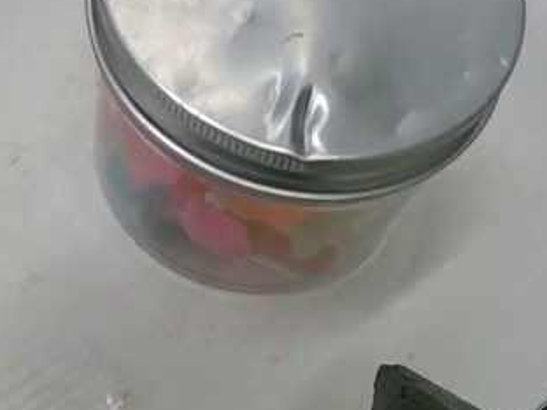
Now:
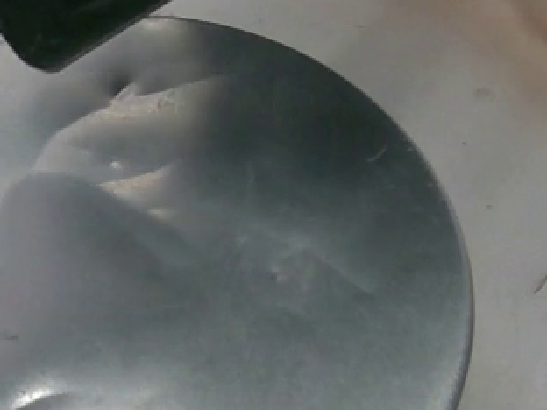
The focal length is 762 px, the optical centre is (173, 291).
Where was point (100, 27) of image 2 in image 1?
moved
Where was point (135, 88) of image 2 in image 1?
out of view
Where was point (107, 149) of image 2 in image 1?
out of view
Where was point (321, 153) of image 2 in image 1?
out of view
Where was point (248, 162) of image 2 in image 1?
out of view
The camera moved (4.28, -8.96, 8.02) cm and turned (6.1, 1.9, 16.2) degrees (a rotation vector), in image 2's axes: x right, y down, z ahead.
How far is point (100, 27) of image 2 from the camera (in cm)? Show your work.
Match in image 1: it moved, so can't triangulate
Depth ≈ 8.0 cm
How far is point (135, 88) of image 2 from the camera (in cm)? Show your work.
Match in image 1: out of view, so can't triangulate
Depth ≈ 10.2 cm
